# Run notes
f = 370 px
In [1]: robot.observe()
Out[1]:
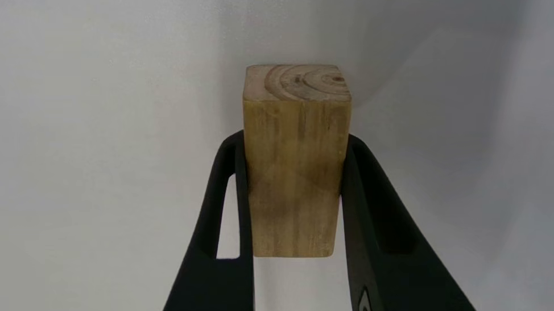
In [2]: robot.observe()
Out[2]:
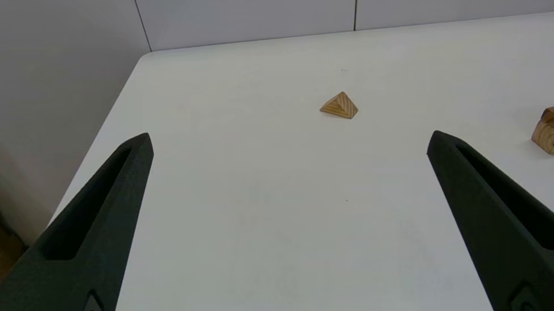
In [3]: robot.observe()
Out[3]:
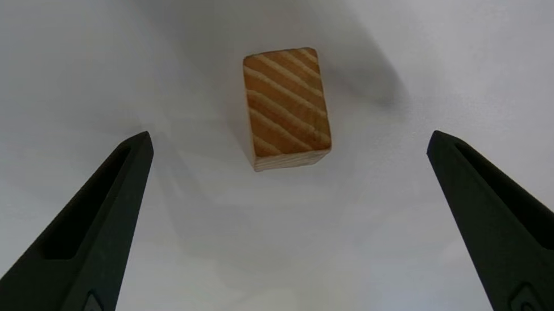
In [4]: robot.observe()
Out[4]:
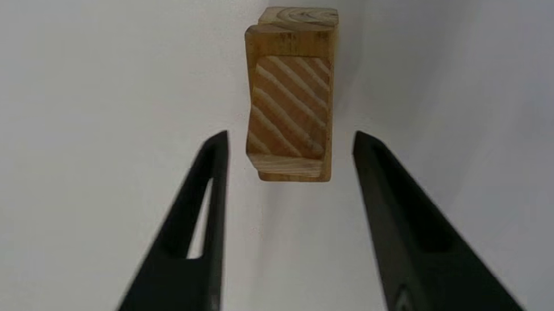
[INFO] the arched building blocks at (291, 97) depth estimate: 5.0 inches
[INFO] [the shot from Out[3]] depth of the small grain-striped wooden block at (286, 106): 4.7 inches
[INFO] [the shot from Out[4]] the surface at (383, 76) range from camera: 6.5 inches
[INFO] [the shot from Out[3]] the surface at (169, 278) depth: 7.0 inches
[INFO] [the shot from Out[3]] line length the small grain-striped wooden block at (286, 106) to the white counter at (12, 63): 3.4 inches
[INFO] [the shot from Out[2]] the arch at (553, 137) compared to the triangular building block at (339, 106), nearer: the arch
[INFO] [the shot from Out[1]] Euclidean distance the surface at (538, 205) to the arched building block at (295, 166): 4.1 inches
